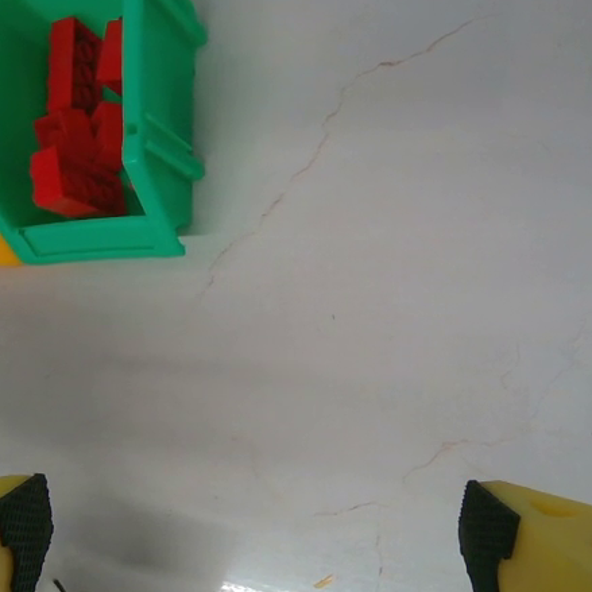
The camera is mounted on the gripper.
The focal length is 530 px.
If this image were displayed normally, would the green container located at (162, 30) show up on the left or right half? Left.
Would packing the small red studded plastic brick located at (108, 74) away shrink the tally of items left of the gripper in the camera's view? Yes.
